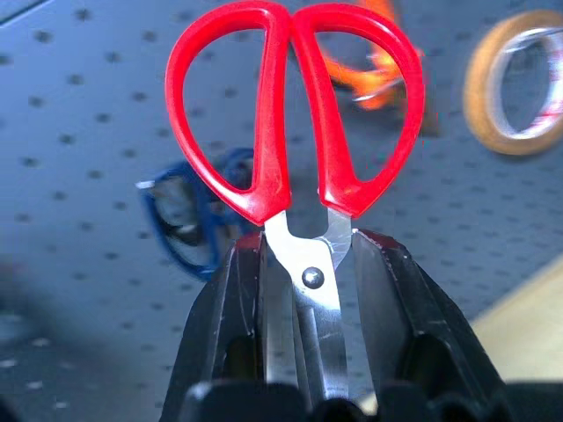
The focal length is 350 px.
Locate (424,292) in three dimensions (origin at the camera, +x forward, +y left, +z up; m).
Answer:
(0.074, -0.031, -0.017)

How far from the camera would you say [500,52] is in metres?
0.258

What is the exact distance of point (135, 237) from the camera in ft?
0.750

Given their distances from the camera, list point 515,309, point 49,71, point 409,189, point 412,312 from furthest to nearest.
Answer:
point 515,309 > point 409,189 > point 49,71 > point 412,312

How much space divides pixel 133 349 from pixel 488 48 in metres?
0.347

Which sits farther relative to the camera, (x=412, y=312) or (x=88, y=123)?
(x=88, y=123)

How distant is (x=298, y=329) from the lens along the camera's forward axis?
0.317 feet

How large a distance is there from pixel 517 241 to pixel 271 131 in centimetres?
31.0

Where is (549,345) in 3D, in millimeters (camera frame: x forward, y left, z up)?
(286, -224, -111)

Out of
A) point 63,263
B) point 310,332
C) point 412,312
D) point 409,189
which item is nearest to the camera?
point 412,312

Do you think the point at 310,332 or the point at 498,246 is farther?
the point at 498,246

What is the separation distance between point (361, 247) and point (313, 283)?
17mm

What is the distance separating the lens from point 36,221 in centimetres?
21.3

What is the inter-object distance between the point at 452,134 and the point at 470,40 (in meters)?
0.067

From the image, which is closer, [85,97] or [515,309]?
[85,97]

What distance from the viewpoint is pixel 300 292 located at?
9.6 centimetres

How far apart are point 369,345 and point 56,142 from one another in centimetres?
20.6

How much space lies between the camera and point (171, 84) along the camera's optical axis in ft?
0.362

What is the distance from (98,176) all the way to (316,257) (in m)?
0.171

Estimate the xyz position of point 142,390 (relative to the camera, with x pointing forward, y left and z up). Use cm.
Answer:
(26.8, 10.9, -14.0)

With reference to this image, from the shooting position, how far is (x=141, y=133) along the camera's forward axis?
0.688 ft

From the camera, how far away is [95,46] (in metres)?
0.191

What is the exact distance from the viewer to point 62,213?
215 mm
